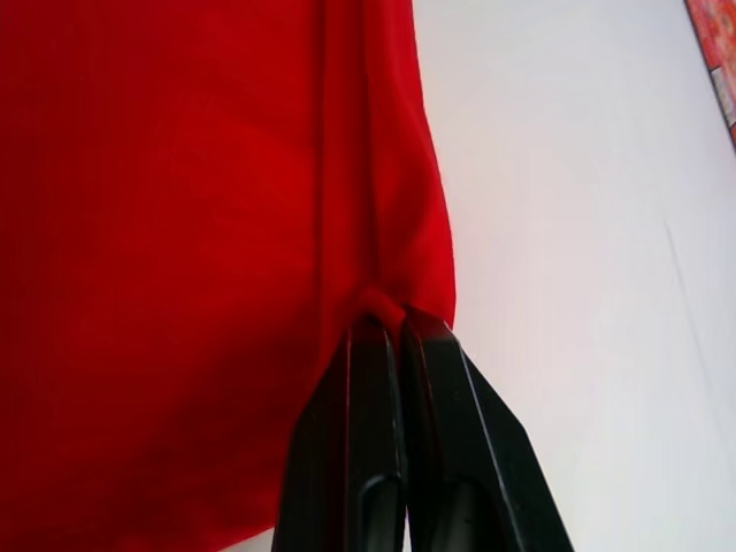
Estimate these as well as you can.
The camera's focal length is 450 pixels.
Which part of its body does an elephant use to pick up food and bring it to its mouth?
An elephant uses its trunk to pick up food.

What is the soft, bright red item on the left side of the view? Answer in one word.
Cloth

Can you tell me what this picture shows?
Black gripper jaws are at the edge of a folded piece of red fabric lying on a white surface.

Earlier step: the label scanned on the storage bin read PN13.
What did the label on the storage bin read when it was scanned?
The storage bin's label read PN13.

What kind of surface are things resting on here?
They are resting on a plain white surface.

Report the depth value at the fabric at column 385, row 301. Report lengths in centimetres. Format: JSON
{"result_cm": 9.0}

